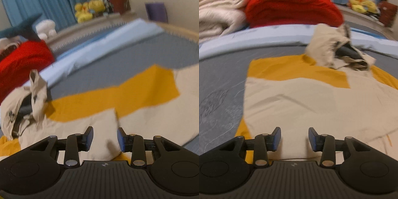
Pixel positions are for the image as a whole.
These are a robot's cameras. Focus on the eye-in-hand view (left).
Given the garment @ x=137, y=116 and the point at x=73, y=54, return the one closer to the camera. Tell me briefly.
Closer: the garment @ x=137, y=116
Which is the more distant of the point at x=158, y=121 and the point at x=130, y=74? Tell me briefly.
The point at x=130, y=74 is the farther one.
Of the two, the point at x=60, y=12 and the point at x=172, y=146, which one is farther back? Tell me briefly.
My answer is the point at x=60, y=12.
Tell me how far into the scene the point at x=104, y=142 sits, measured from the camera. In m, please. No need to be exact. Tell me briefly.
It's about 0.24 meters away.
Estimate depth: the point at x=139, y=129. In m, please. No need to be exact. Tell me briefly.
0.22 meters.
